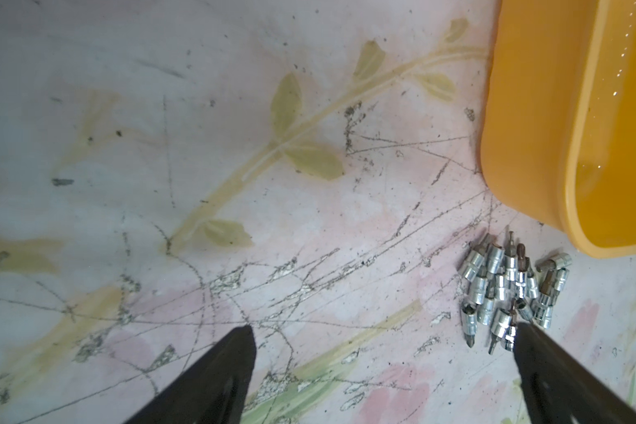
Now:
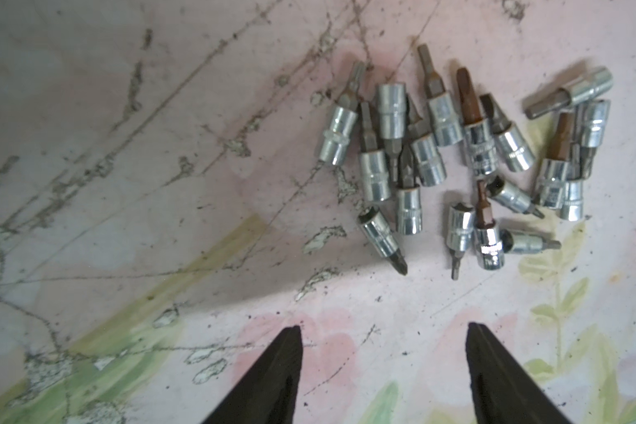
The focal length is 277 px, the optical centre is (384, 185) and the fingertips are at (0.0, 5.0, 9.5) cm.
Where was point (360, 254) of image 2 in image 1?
[452, 330]
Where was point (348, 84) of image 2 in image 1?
[482, 242]
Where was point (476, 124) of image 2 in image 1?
[523, 272]
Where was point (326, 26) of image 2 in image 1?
[479, 214]
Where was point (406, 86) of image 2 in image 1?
[502, 249]
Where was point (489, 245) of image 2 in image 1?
[510, 335]
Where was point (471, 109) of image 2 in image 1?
[522, 264]
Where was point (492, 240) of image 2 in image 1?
[512, 333]
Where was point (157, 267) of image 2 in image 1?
[363, 322]
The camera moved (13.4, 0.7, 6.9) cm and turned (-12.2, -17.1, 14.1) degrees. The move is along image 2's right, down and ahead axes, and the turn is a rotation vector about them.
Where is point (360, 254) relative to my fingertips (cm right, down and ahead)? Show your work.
Same point in image 1: (452, 330)
Lens distortion: small
Without the rotation = (452, 330) rotated by (12.2, 17.1, -14.1) degrees = (569, 245)
Shift in x = 569 - 360 = 209 px
Pixels from centre = 569 - 384 = 185 px
Depth = (focal length × move right - pixels from centre × move ahead) / shift = (277 × 13.4 - 185 × 6.9) / 209 = (3711.8 - 1276.5) / 209 = 2435.3 / 209 = 11.7 cm
Right of the camera ≈ -1.0 cm
Down from the camera ≈ 2.7 cm
From the fingertips = (right, down, depth) - fingertips = (-1.0, 2.7, 11.7) - (0.0, 5.0, 9.5) = (-1.0, -2.3, 2.2) cm
Would the fingertips close on that exact spot? no
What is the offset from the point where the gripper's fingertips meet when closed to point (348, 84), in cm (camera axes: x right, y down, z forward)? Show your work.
Same point in image 1: (482, 242)
Lens distortion: small
Without the rotation = (482, 242) rotated by (12.2, 17.1, -14.1) degrees = (593, 146)
Shift in x = 593 - 348 = 245 px
Pixels from centre = 593 - 384 = 209 px
Depth = (focal length × move right - pixels from centre × move ahead) / shift = (277 × 13.4 - 209 × 6.9) / 245 = (3711.8 - 1442.1) / 245 = 2269.7 / 245 = 9.3 cm
Right of the camera ≈ -1.2 cm
Down from the camera ≈ -3.2 cm
From the fingertips = (right, down, depth) - fingertips = (-1.2, -3.2, 9.3) - (0.0, 5.0, 9.5) = (-1.2, -8.2, -0.2) cm
Would the fingertips close on that exact spot? no
